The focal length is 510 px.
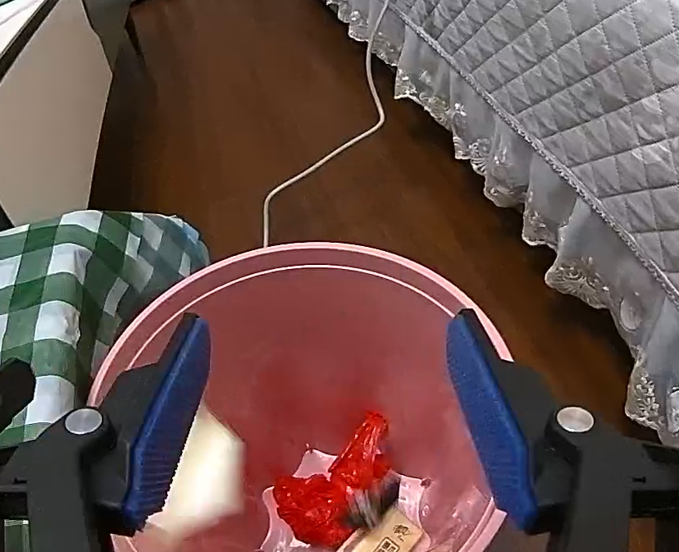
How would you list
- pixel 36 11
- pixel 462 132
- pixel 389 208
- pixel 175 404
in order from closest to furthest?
pixel 175 404 → pixel 36 11 → pixel 462 132 → pixel 389 208

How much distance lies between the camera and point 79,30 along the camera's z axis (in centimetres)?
64.2

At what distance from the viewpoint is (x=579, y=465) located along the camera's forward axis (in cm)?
6.8

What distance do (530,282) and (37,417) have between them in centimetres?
58.9

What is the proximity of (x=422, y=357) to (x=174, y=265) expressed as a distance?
23.0 cm

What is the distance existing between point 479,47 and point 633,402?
17.21 inches

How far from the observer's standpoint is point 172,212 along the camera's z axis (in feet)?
2.73

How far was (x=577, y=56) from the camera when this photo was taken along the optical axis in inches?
15.16

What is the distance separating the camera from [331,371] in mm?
411

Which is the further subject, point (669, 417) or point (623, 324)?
point (623, 324)

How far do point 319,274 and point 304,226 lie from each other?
0.43 m

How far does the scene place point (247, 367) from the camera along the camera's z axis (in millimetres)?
387

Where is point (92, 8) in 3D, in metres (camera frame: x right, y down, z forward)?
(-0.457, -0.475, 0.746)

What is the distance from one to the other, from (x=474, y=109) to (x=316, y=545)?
0.54m

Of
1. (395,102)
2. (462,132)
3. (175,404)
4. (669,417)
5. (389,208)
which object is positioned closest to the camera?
(175,404)

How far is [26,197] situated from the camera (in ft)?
1.29

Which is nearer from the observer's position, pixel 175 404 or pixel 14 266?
pixel 175 404

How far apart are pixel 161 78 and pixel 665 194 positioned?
1.23 meters

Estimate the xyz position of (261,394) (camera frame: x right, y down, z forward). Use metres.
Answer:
(-0.064, 0.100, 0.408)

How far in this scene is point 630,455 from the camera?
2.74 inches

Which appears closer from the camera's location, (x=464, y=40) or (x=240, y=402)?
(x=240, y=402)

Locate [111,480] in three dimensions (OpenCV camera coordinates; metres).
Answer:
(-0.035, 0.033, 0.068)

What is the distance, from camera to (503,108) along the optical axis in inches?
21.48
